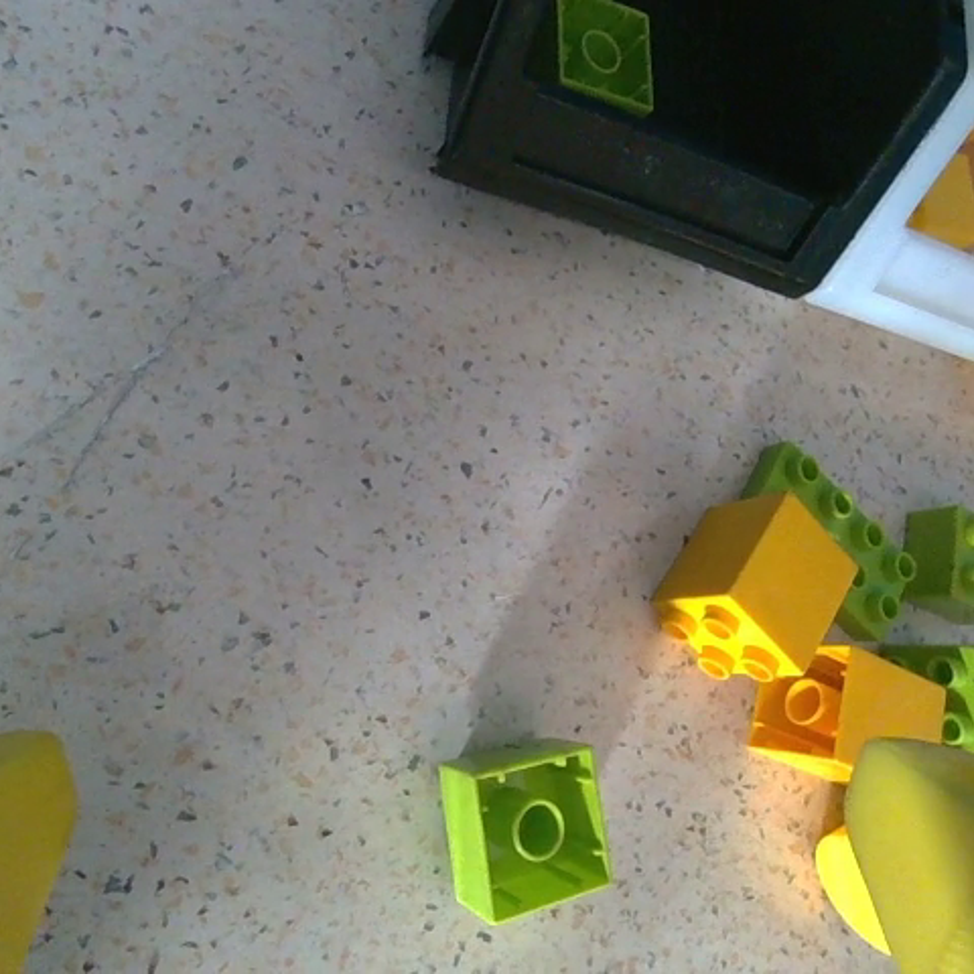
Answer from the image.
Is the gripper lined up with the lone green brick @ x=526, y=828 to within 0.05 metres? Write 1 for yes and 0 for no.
0

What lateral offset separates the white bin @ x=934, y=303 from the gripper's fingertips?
0.147 metres to the right.

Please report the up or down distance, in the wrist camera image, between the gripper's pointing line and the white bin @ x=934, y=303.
0.013 metres up.

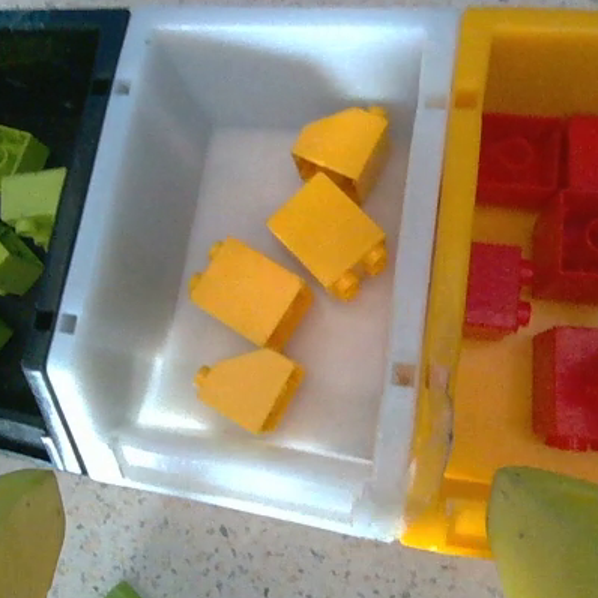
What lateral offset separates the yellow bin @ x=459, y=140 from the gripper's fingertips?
0.059 metres to the right.

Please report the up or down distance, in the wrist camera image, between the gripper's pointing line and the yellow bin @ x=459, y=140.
0.030 metres up.

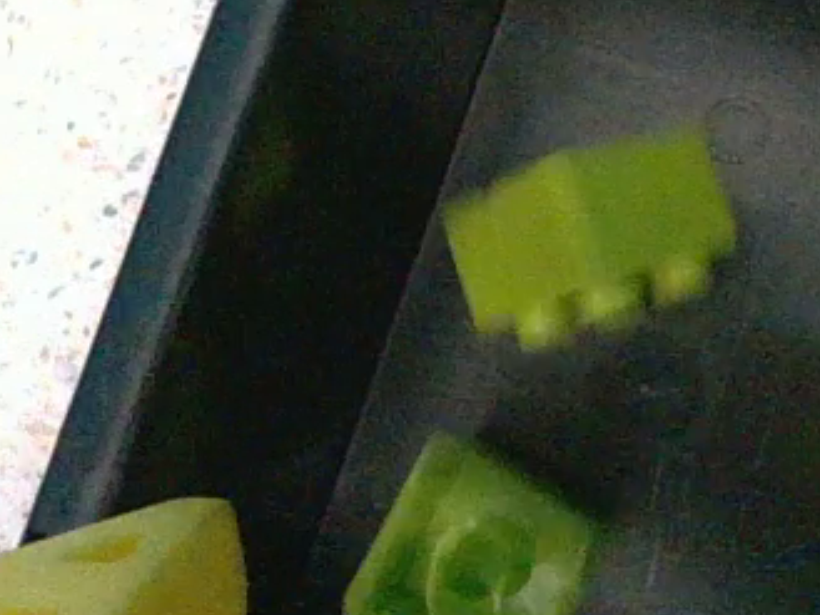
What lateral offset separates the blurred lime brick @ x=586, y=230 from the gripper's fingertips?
0.005 metres to the right.

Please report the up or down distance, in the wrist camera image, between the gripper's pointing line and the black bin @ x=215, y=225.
0.017 metres up.

